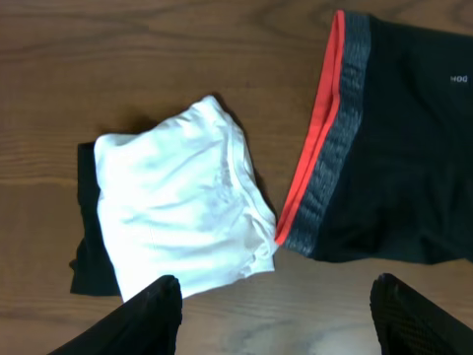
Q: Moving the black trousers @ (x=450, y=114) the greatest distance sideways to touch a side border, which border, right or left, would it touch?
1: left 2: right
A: 1: left
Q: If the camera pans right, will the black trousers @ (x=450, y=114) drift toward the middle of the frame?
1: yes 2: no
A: 1: yes
